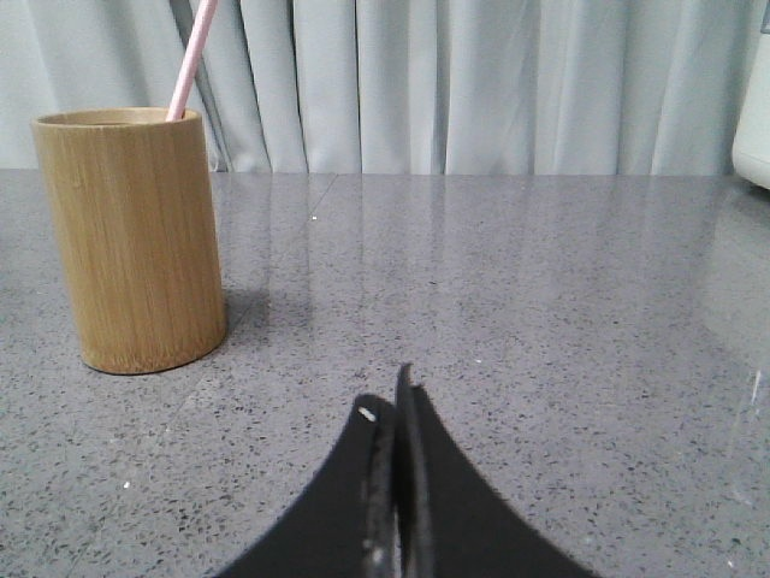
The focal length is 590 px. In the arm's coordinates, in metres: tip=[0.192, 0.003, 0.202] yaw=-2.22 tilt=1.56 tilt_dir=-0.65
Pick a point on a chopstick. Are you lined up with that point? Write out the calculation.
Chopstick: at (190, 59)
Where the gripper would land if it went straight down: below the image
Gap right in the image ~ -0.108 m
Gap up in the image ~ 0.258 m
Image right, in the arm's axes = (cos(yaw), sin(yaw)) = (cos(-2.22), sin(-2.22)) = (-0.605, -0.797)
Image up, in the arm's axes = (-sin(yaw), cos(yaw)) = (0.797, -0.605)
Move = gap right * image right + gap up * image up = -0.108 * (-0.605, -0.797) + 0.258 * (0.797, -0.605) = (0.271, -0.070) m
New position = tip + move = (0.192, 0.003) + (0.271, -0.070) = (0.463, -0.067) m
Length of the move = sqrt(0.271**2 + (-0.070)**2) = 0.280 m
Lined up (within 0.02 m)? 0.280 >= 0.02, so no
